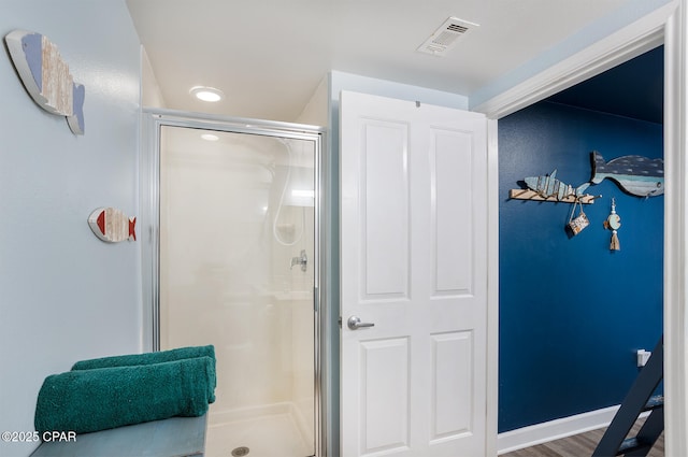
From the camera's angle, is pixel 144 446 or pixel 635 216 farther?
pixel 635 216

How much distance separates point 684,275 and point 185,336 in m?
2.18

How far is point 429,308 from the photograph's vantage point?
1.98 metres

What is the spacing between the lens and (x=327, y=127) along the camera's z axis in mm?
2027

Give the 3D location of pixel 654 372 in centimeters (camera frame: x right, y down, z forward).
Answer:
(110, 51, 127)

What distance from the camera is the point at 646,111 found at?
2654mm

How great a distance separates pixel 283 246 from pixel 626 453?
180cm

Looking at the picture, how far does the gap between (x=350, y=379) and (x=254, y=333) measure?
2.26 feet

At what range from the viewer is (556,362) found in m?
2.50

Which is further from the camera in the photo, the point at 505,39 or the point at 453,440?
the point at 453,440

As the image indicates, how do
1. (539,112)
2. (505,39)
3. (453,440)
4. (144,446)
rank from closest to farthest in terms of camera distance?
1. (144,446)
2. (505,39)
3. (453,440)
4. (539,112)

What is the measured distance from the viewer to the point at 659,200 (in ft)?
9.52

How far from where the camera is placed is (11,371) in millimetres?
625

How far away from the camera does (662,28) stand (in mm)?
1264

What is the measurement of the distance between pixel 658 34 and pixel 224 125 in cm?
188

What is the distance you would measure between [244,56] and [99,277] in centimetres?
131

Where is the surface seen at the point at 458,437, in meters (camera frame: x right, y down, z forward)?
(0.66, 1.20, 2.04)

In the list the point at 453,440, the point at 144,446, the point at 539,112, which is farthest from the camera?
the point at 539,112

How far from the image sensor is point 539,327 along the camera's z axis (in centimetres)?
245

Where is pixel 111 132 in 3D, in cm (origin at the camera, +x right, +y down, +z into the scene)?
(-78, -32, 120)

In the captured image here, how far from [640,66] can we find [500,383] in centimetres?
205

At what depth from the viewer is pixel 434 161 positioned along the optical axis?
2.00 metres
